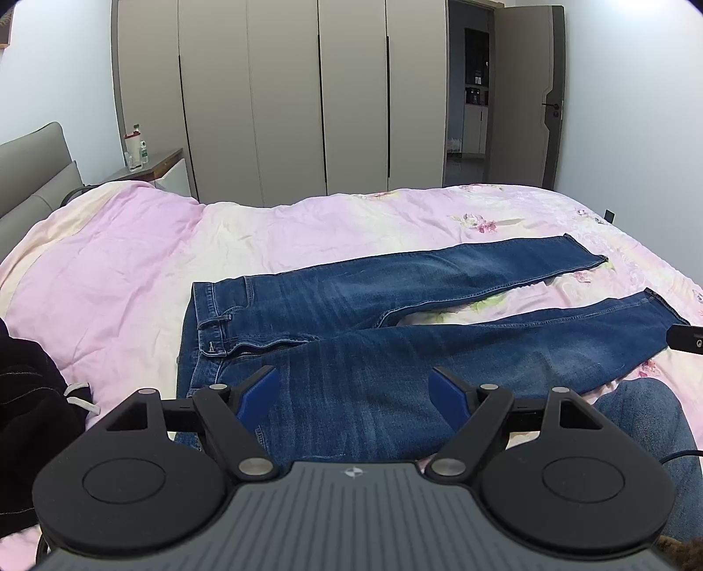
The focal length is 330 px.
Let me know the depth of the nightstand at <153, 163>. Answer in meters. 1.34 m
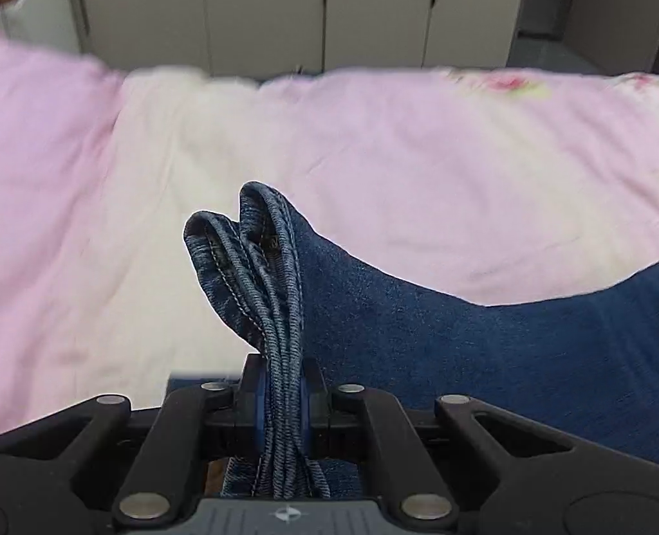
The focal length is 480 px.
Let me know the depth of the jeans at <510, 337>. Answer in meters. 0.36 m
